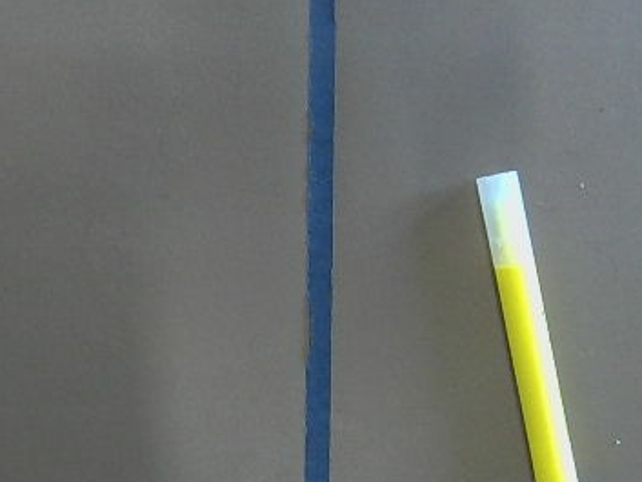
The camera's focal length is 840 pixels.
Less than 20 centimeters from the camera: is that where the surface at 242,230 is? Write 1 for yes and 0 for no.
0
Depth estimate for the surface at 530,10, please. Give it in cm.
33.5 centimeters
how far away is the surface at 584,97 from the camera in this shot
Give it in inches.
13.3 inches
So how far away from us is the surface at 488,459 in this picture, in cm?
34.4 centimeters
